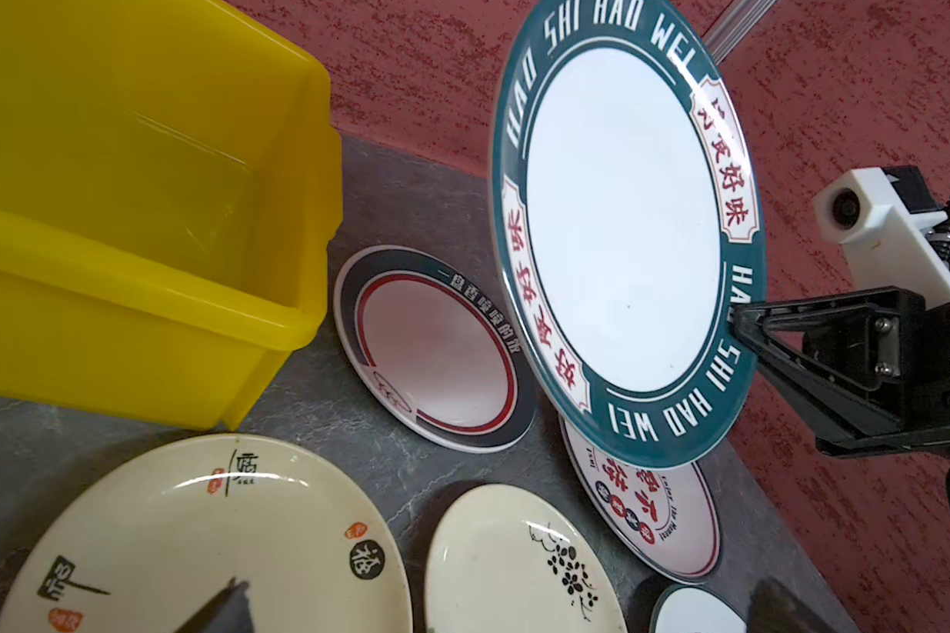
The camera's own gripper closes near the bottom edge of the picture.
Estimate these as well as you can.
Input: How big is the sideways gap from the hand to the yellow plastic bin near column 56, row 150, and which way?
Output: Roughly 25.0 cm left for the yellow plastic bin near column 56, row 150.
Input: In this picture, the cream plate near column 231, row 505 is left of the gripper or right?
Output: For the cream plate near column 231, row 505, it's left.
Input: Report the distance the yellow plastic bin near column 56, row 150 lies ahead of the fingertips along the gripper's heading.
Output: Still 24.6 cm.
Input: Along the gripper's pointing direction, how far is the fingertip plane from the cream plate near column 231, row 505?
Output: Approx. 11.9 cm.
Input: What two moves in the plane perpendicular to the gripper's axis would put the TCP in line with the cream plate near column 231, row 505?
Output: The sideways and vertical offset from the gripper's axis to the cream plate near column 231, row 505 is 12.3 cm left and 9.5 cm down.
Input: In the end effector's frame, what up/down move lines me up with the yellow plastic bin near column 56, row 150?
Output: In the gripper's frame, the vertical correction needed to align with the yellow plastic bin near column 56, row 150 is 3.4 cm up.
